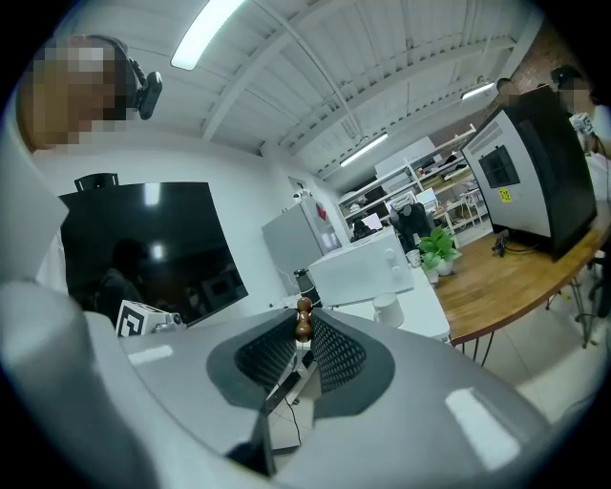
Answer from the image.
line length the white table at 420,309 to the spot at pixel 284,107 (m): 2.4
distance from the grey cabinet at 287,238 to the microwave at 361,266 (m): 0.8
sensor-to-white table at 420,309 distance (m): 0.4
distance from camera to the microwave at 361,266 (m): 0.6
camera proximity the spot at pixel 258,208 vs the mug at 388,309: mug at 388,309
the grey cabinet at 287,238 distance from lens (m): 1.3
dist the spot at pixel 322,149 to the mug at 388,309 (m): 3.3
